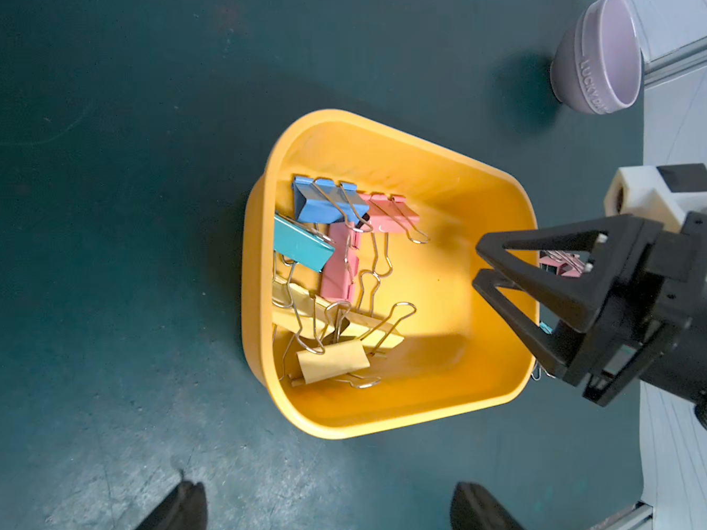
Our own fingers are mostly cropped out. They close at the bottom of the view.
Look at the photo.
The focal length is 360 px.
**Distance between end-effector fingertips and the yellow tray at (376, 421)? I need it in centimeters. Just the number.**
10.1

